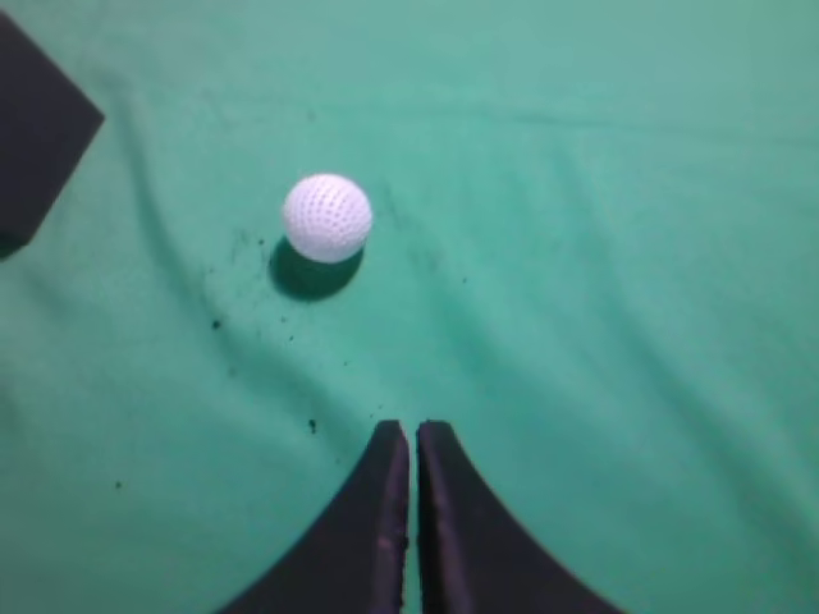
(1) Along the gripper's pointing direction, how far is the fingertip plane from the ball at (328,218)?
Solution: The ball at (328,218): 15.7 cm.
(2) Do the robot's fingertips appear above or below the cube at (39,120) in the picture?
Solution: The robot's fingertips appear below the cube at (39,120) in the picture.
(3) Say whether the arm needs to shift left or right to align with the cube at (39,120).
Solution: Left for the cube at (39,120).
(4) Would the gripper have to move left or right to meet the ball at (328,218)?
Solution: Left, as far as I can tell.
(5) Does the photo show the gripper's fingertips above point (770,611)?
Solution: Yes.
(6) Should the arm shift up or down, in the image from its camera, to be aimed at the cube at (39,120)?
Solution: It's up.
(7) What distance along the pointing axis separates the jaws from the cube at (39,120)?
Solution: 21.4 cm more.
